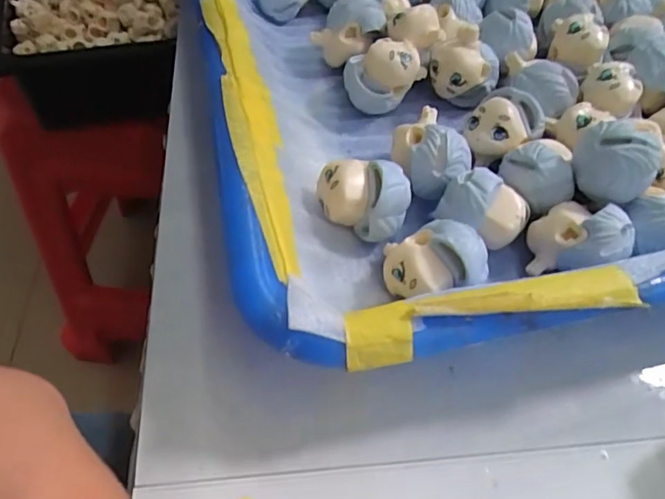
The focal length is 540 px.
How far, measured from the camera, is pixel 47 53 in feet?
1.600

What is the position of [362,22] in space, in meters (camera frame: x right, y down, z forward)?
(0.011, -0.084, 0.200)

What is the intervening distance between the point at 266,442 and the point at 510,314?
67mm

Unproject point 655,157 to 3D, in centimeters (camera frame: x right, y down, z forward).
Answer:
(9.2, -2.6, 15.3)

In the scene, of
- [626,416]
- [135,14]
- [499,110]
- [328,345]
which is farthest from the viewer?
[135,14]

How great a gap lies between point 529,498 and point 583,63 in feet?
0.518

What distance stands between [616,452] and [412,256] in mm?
74

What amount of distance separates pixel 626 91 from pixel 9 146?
61.6cm

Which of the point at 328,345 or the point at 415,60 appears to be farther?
the point at 415,60

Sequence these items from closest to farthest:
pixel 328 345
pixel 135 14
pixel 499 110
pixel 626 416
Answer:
pixel 328 345
pixel 626 416
pixel 499 110
pixel 135 14

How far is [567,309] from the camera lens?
12.7 centimetres

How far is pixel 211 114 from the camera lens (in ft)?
0.574

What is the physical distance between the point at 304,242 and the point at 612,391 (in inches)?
3.80

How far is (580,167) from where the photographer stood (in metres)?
0.162

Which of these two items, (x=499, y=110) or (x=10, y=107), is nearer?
(x=499, y=110)

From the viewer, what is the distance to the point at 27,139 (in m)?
0.579

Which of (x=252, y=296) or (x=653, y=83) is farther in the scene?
(x=653, y=83)

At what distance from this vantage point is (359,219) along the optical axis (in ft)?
0.526

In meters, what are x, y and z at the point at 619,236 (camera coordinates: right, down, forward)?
(0.079, -0.004, 0.149)

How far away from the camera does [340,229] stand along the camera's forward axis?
0.166 meters

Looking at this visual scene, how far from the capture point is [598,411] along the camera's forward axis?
0.483 feet

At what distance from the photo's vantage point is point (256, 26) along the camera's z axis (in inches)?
8.63

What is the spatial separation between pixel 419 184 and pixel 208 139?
70 mm
